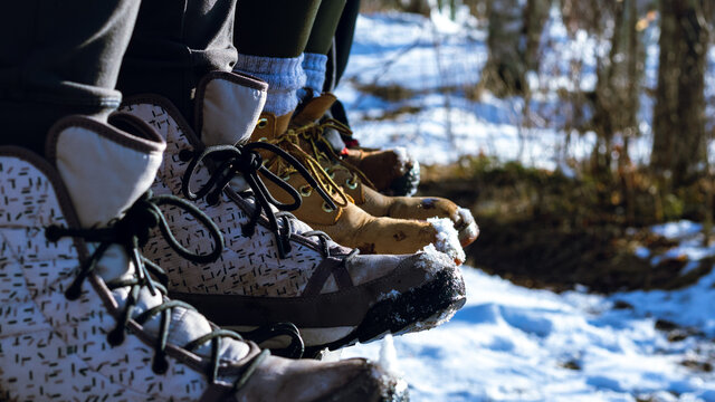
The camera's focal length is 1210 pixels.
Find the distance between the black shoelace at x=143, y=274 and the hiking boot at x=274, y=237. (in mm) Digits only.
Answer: 139
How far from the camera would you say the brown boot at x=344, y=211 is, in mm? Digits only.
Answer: 1059
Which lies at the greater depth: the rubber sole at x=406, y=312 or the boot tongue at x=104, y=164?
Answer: rubber sole
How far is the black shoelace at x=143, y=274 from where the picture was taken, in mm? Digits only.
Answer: 810
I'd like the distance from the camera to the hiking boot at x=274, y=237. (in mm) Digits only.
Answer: 921
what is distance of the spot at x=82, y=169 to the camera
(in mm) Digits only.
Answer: 773
